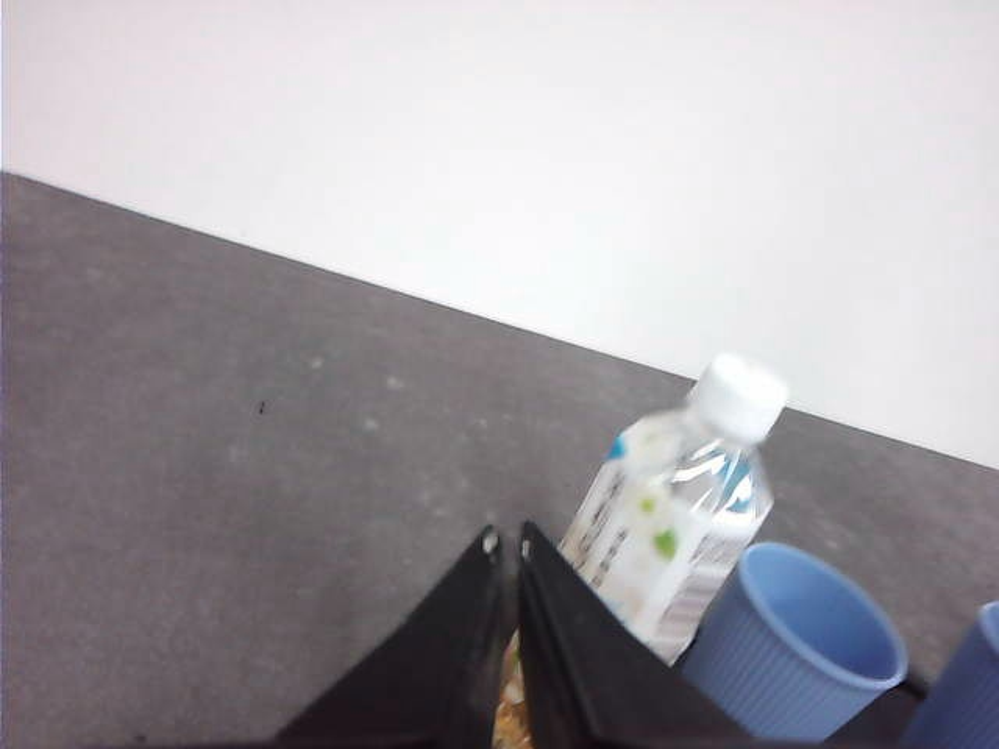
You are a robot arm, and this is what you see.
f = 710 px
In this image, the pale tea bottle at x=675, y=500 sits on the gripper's right.
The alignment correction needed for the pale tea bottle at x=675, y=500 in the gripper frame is 5.8 cm to the right and 6.0 cm down.
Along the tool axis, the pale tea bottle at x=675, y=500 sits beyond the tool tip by 11.8 cm.
